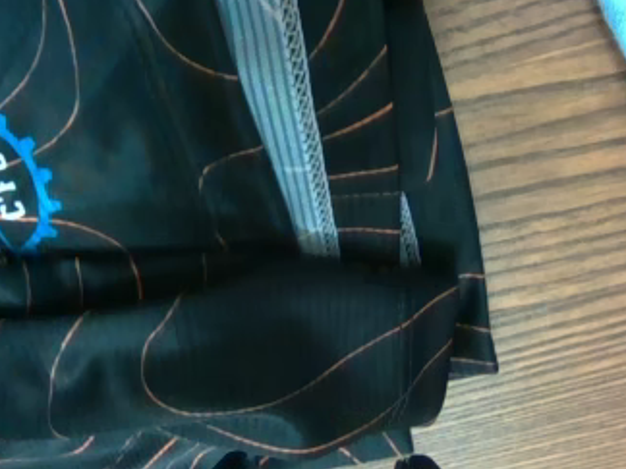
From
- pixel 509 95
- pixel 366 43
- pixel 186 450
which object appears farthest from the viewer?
pixel 186 450

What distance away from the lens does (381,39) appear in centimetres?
12.7

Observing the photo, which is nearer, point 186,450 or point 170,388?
point 170,388

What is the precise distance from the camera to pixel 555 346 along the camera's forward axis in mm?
191

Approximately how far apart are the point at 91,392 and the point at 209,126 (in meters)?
0.07

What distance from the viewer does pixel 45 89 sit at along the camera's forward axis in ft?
0.46

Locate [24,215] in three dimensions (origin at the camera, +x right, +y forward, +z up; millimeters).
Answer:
(-68, 149, 4)

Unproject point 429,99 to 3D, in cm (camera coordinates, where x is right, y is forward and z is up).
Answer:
(2.6, 13.9, 3.0)

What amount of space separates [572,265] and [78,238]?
0.13 m

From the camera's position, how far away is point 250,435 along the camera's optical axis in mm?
155

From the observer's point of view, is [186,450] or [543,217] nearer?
[543,217]

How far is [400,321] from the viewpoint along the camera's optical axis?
149mm

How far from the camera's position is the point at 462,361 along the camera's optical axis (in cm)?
18.1

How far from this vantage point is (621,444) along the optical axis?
217 millimetres

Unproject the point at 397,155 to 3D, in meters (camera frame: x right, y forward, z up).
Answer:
(0.019, 0.139, 0.017)

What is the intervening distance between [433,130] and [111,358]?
0.298ft

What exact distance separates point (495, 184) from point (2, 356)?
12.7 centimetres

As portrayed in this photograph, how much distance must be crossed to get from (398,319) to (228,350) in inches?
1.61

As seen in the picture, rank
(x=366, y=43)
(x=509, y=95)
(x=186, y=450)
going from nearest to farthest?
(x=366, y=43)
(x=509, y=95)
(x=186, y=450)

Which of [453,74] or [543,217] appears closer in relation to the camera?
[453,74]

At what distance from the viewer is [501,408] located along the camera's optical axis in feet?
0.67

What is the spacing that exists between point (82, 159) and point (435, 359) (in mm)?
99

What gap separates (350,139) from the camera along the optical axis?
0.444ft
